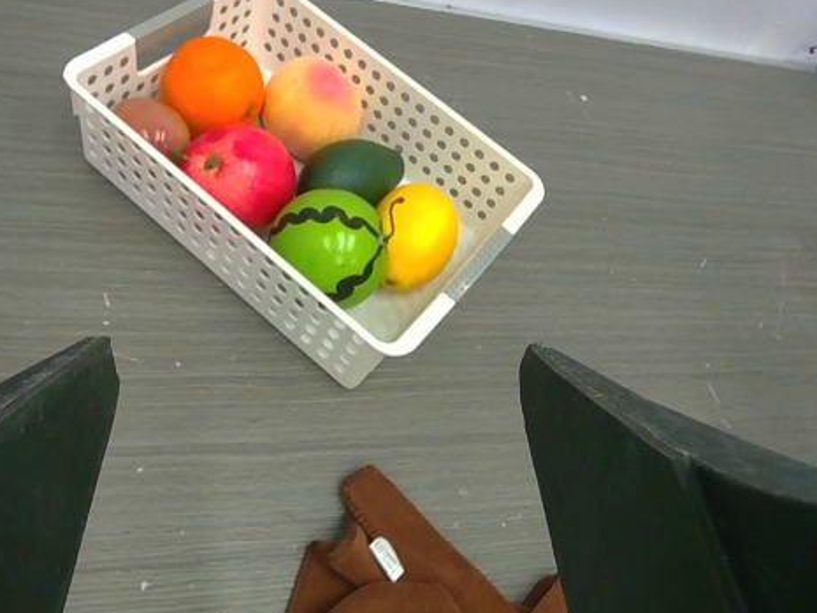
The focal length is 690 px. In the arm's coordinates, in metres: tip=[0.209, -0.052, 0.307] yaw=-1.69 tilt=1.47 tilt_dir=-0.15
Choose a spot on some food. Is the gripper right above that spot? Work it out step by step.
Food: at (313, 106)
Where the gripper would land: (190, 586)
Gap right in the picture: about 0.049 m
Gap up in the picture: about 0.327 m
Picture right, in the arm's axes = (cos(yaw), sin(yaw)) = (cos(-1.69), sin(-1.69)) = (-0.119, -0.993)
Picture up, in the arm's axes = (-sin(yaw), cos(yaw)) = (0.993, -0.119)
Move = gap right * picture right + gap up * picture up = 0.049 * (-0.119, -0.993) + 0.327 * (0.993, -0.119) = (0.319, -0.088) m
Target = tip + move = (0.209, -0.052) + (0.319, -0.088) = (0.528, -0.140) m
Distance to move = sqrt(0.319^2 + (-0.088)^2) = 0.331 m
Lined up (within 0.02 m)? 0.331 >= 0.02, so no
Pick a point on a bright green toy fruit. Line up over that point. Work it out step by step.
Bright green toy fruit: at (329, 230)
Where the gripper would land: (190, 586)
Gap right in the picture: about 0.056 m
Gap up in the picture: about 0.195 m
Picture right, in the arm's axes = (cos(yaw), sin(yaw)) = (cos(-1.69), sin(-1.69)) = (-0.119, -0.993)
Picture up, in the arm's axes = (-sin(yaw), cos(yaw)) = (0.993, -0.119)
Move = gap right * picture right + gap up * picture up = 0.056 * (-0.119, -0.993) + 0.195 * (0.993, -0.119) = (0.187, -0.079) m
Target = tip + move = (0.209, -0.052) + (0.187, -0.079) = (0.396, -0.131) m
Distance to move = sqrt(0.187^2 + (-0.079)^2) = 0.203 m
Lined up before moving (within 0.02 m)? 0.203 >= 0.02, so no
